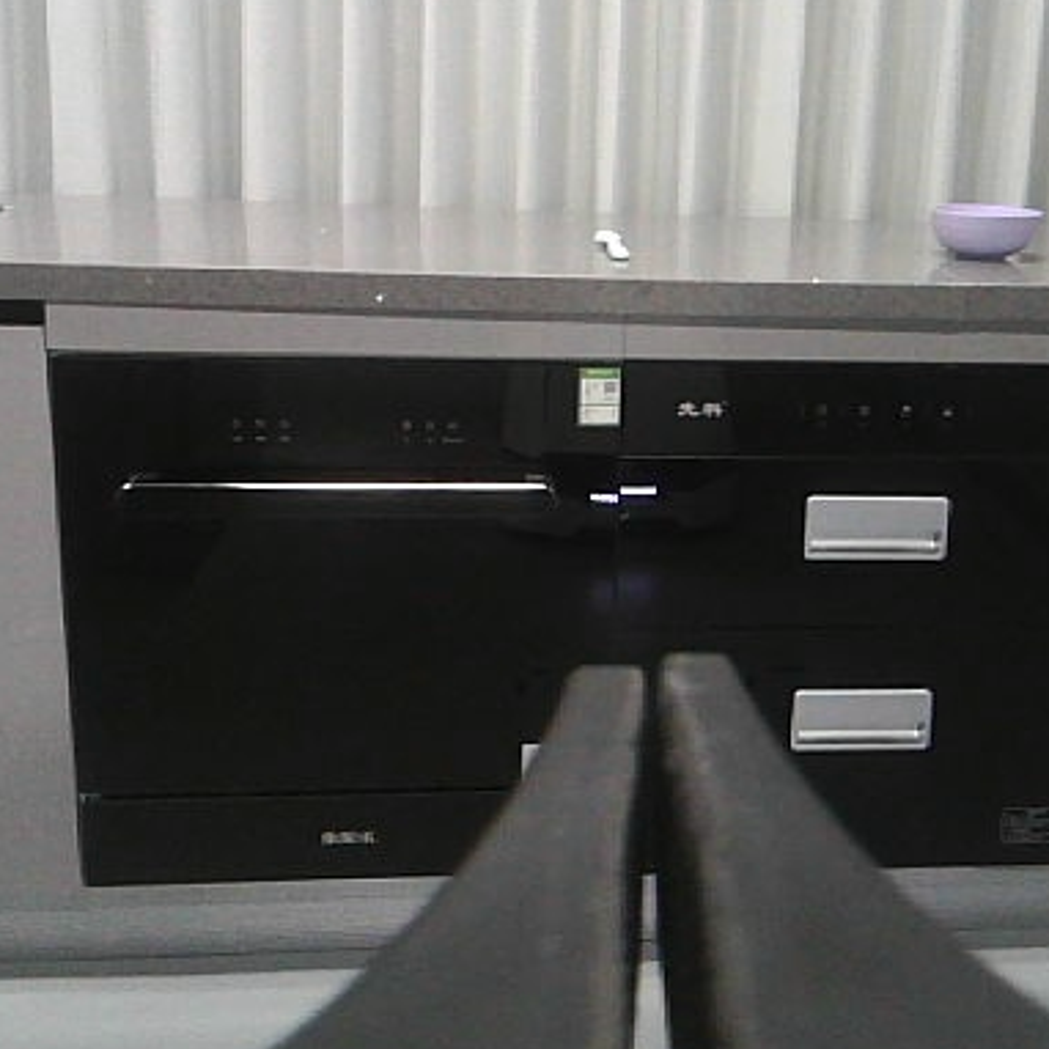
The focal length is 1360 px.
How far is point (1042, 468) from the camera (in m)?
1.51
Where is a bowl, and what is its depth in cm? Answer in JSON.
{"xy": [976, 232], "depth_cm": 158.6}
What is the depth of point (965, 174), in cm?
206.1
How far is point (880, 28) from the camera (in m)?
1.97
